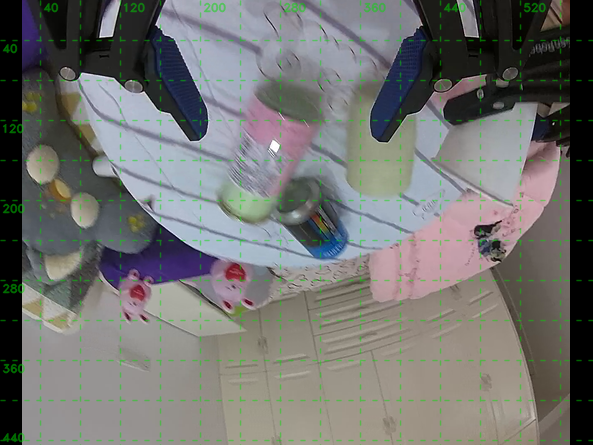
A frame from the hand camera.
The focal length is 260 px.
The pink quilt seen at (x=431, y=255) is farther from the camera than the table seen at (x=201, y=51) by 0.82 metres.
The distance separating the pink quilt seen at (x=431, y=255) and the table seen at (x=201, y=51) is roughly 1.10 metres.
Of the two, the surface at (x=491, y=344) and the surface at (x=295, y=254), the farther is the surface at (x=491, y=344).
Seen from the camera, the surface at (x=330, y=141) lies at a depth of 0.28 metres.
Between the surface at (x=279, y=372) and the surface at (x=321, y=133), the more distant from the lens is the surface at (x=279, y=372).
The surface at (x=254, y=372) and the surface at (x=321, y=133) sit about 1.96 metres from each other.
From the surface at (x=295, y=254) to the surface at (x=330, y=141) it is 0.23 metres.
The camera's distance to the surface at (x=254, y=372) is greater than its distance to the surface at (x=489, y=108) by 1.62 metres.
